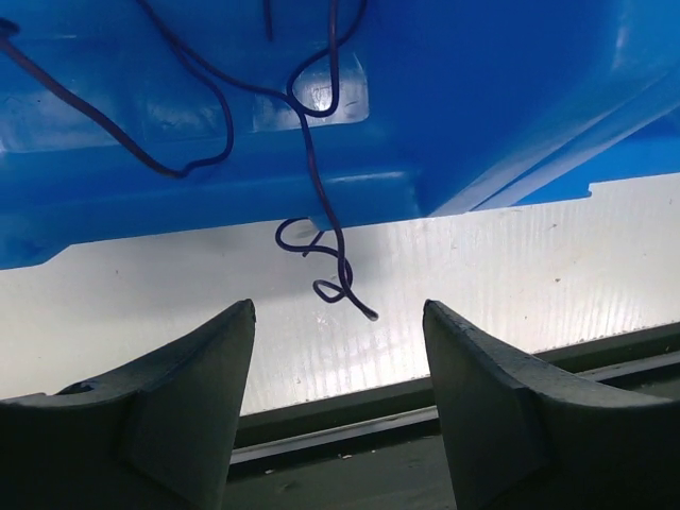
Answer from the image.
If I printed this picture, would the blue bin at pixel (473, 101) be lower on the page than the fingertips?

no

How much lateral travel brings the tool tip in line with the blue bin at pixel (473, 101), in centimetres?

right by 2.7 cm

